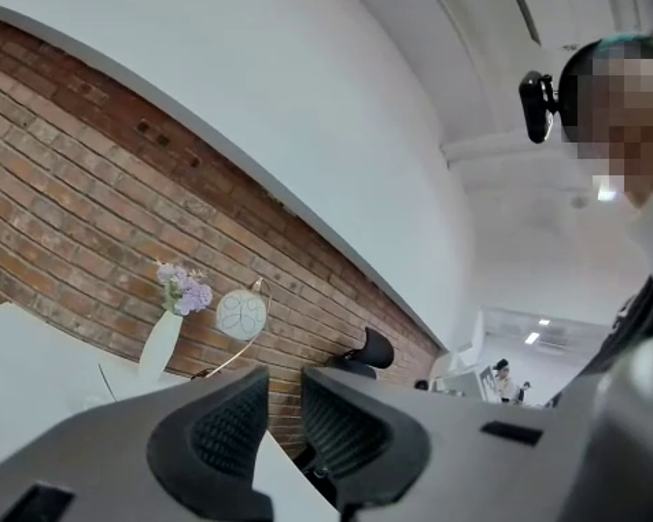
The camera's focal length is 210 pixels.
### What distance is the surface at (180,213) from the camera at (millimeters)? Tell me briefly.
Approximately 504 millimeters.

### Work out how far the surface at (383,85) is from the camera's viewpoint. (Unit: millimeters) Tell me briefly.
Estimated at 985 millimeters.

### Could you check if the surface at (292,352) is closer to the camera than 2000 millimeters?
yep

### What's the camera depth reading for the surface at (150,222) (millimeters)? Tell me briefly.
445 millimeters or so.

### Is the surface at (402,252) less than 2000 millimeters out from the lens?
yep

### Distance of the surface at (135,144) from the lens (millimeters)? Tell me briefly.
Around 389 millimeters.

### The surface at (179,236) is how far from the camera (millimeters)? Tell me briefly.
That's 505 millimeters.

